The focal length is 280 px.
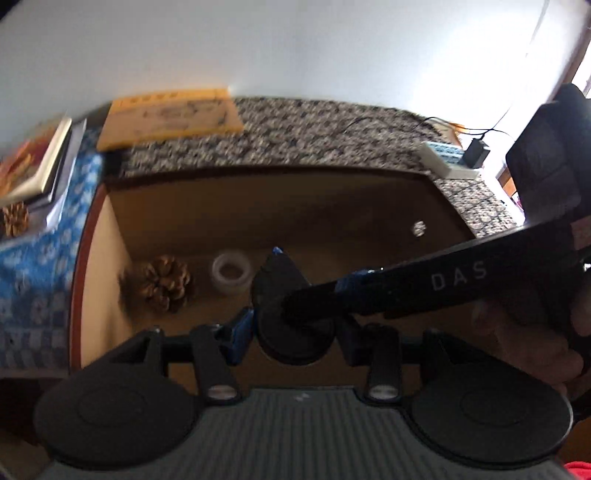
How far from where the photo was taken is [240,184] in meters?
0.218

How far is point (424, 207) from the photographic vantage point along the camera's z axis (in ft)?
0.937

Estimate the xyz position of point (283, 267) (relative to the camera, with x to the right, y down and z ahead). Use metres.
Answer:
(-0.013, 0.013, 0.163)

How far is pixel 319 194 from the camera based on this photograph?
0.855 ft

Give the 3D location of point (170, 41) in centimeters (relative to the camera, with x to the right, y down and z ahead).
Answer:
(-26.2, -39.7, 37.7)

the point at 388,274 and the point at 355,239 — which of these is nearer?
the point at 388,274

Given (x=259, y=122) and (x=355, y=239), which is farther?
(x=259, y=122)

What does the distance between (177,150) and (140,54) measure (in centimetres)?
26.2

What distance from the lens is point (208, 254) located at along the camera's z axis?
10.57 inches

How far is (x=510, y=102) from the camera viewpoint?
82.5 centimetres

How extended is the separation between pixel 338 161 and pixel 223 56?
1.094ft

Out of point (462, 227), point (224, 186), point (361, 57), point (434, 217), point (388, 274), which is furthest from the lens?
point (361, 57)

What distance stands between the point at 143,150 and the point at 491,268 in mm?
447

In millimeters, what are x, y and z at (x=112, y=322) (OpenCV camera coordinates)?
(-147, 59, 168)

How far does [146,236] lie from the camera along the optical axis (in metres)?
0.220

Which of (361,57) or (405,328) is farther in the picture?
(361,57)

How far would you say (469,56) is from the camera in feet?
1.981

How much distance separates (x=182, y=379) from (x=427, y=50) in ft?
2.875

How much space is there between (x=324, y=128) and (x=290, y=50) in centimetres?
20.6

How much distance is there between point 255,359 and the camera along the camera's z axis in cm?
22.1

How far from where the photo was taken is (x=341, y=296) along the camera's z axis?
0.122 m

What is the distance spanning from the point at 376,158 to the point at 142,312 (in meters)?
0.460

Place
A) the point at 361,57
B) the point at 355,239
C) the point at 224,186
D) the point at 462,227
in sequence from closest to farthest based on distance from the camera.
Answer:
the point at 224,186, the point at 462,227, the point at 355,239, the point at 361,57
